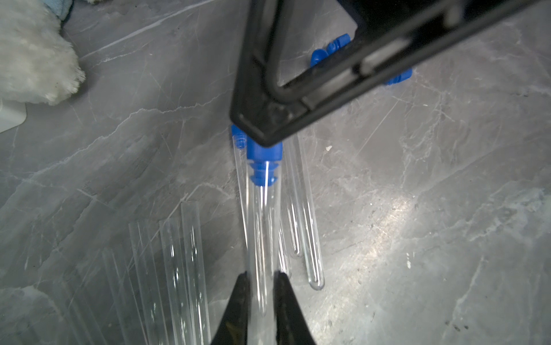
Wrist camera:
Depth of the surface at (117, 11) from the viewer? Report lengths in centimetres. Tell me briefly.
The surface at (117, 11) has a depth from the camera of 23.1cm.
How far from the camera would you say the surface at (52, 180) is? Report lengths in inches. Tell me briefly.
The surface at (52, 180) sits 8.0in from the camera.
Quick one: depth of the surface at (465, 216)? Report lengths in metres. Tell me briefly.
Seen from the camera, the surface at (465, 216) lies at a depth of 0.167m.
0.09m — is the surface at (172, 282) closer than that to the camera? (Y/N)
N
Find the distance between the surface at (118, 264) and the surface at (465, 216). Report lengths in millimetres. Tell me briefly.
The direct distance between the surface at (118, 264) and the surface at (465, 216) works out to 319mm.
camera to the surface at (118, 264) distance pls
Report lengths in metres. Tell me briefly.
In this image, the depth of the surface at (118, 264) is roughly 0.183m.
